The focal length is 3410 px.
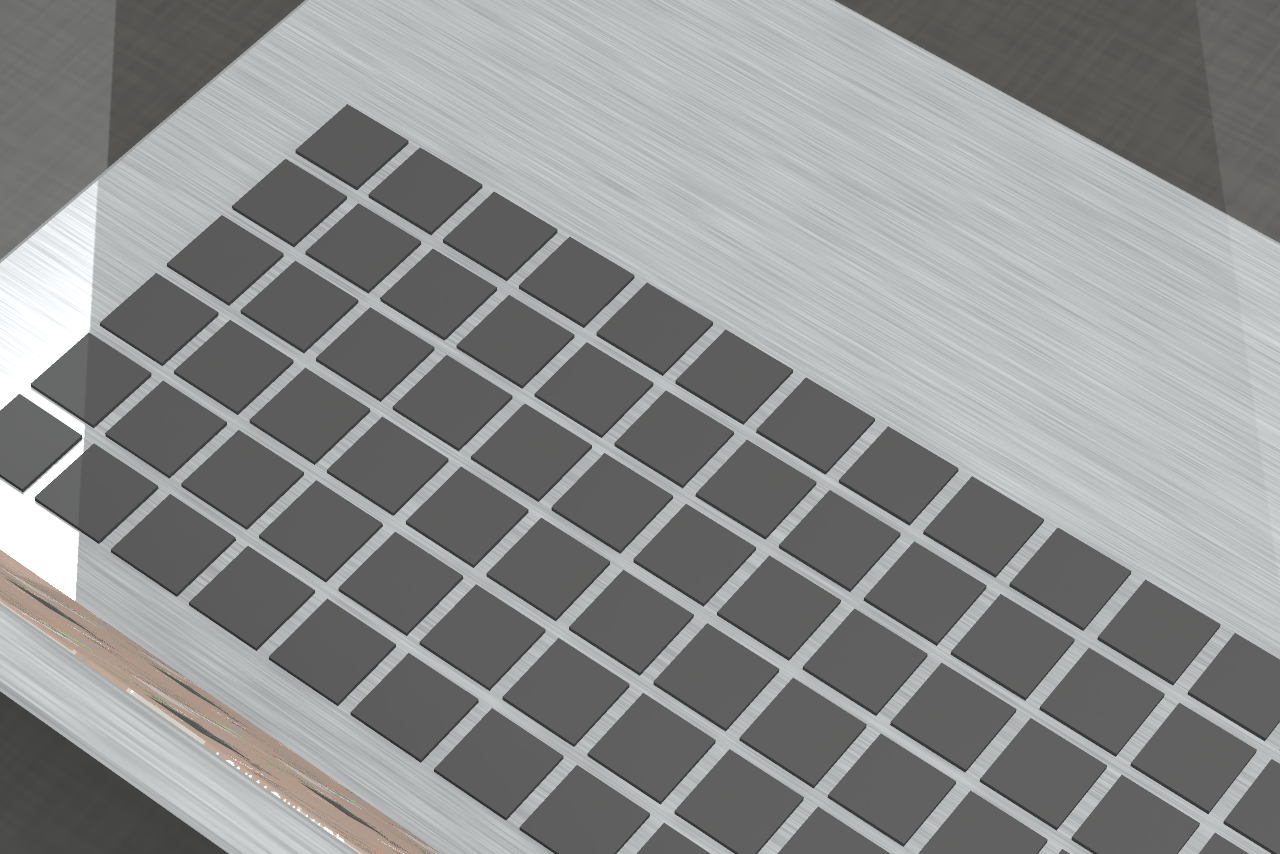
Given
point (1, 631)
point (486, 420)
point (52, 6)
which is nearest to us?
point (1, 631)

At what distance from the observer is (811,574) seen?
0.621m

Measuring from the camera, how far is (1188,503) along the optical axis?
63.2 cm

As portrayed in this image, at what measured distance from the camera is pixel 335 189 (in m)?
0.674

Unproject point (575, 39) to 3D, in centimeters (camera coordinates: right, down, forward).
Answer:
(-1.3, -8.0, 70.2)

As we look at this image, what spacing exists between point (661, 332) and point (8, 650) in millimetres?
271

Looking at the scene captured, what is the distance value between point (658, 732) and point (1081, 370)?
116 millimetres

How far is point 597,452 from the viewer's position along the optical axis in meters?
0.637

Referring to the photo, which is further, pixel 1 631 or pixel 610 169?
pixel 610 169

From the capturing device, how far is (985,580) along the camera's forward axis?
62.1 centimetres

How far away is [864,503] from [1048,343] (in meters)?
0.054

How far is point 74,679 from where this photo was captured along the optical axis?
0.394 meters

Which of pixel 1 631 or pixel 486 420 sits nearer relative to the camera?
pixel 1 631

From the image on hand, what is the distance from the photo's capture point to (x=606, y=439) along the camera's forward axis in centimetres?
63.9

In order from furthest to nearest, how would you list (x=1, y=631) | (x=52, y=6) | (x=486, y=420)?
(x=52, y=6)
(x=486, y=420)
(x=1, y=631)

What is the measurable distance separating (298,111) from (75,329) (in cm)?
7.0

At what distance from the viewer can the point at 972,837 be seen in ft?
1.923

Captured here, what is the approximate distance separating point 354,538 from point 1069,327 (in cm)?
14.5

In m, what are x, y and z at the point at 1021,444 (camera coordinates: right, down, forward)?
(0.072, 0.003, 0.640)

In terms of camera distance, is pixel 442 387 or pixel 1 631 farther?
pixel 442 387

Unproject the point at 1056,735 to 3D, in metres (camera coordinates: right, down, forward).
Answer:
(0.073, 0.054, 0.599)

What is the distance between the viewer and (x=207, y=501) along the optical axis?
2.057 feet

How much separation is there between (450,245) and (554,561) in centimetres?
7.9
